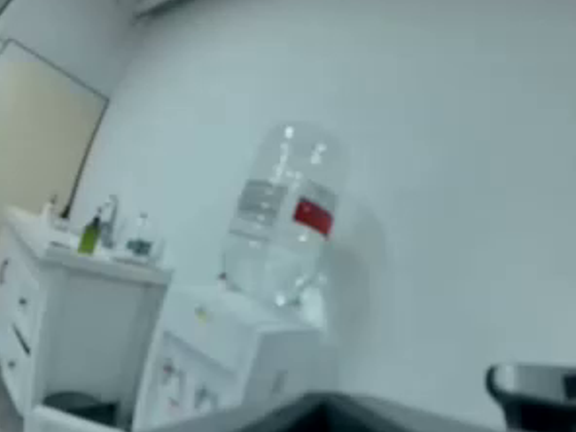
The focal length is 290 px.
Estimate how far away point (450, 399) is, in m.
0.664
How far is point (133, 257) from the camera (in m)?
1.045
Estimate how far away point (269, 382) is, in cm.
57.0
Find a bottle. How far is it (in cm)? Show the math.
Pixel: (287, 205)
Edge pixels: (240, 198), (331, 227)
Size in the image = √((331 − 240)² + (227 − 198)²) = 96 px
Physical size ≈ 22.5 cm
Distance = focal length × physical size ÷ size in the image = 290 × 22.5 ÷ 96 = 68.0 cm
